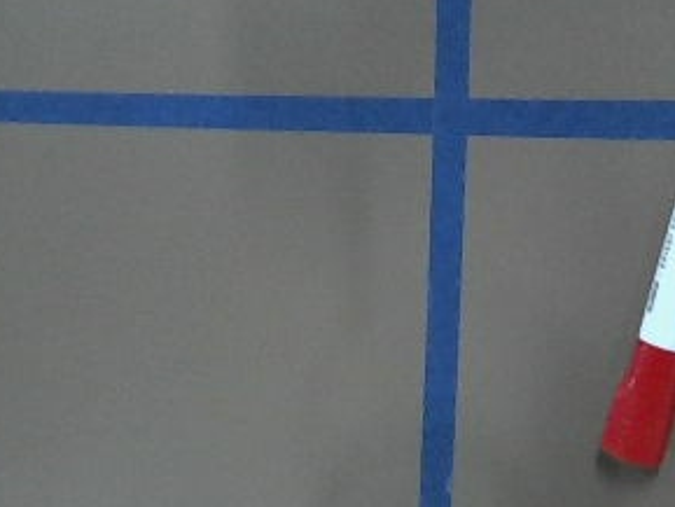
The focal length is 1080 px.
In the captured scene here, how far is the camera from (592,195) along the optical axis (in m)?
0.281

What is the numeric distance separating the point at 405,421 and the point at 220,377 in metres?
0.062

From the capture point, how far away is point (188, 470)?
1.118ft

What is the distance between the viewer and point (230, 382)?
13.11 inches

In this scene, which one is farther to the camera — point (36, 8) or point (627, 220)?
point (36, 8)

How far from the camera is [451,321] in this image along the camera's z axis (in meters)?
0.300

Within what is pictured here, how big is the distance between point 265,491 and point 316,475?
19 mm

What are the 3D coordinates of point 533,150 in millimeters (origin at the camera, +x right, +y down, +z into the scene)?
(52, -28, 288)

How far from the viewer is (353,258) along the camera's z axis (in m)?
0.313

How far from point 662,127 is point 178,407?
6.68 inches

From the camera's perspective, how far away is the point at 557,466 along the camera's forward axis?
0.941 ft

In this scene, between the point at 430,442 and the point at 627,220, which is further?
the point at 430,442

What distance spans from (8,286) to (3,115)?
5.5 centimetres

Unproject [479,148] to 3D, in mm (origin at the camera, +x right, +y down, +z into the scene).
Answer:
(39, -29, 295)

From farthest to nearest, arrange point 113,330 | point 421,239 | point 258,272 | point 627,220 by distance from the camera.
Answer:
point 113,330
point 258,272
point 421,239
point 627,220

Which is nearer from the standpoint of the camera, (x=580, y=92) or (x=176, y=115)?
(x=580, y=92)

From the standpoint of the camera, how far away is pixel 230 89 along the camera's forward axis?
0.330m

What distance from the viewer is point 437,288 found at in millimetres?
301

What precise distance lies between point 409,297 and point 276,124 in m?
0.064

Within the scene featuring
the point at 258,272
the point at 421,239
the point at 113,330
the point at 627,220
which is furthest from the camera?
the point at 113,330

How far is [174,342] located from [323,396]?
0.174ft

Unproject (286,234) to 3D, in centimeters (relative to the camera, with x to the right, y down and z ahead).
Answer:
(-1.5, -0.5, 32.3)

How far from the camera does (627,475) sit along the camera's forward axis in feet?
0.911
